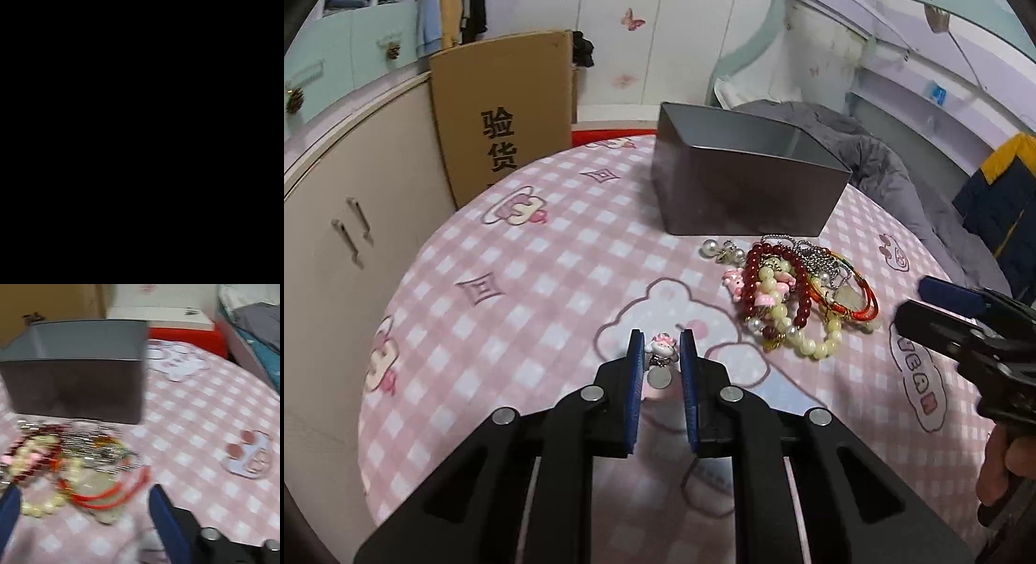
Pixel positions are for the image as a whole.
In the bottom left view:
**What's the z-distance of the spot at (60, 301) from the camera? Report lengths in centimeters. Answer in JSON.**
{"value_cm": 80.5}

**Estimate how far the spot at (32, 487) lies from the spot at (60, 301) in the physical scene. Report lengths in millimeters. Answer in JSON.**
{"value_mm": 864}

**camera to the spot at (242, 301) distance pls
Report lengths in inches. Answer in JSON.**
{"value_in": 49.0}

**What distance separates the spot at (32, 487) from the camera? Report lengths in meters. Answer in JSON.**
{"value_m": 0.167}

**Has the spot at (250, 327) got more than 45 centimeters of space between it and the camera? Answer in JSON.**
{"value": true}

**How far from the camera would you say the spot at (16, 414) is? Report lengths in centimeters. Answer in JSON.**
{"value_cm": 22.7}

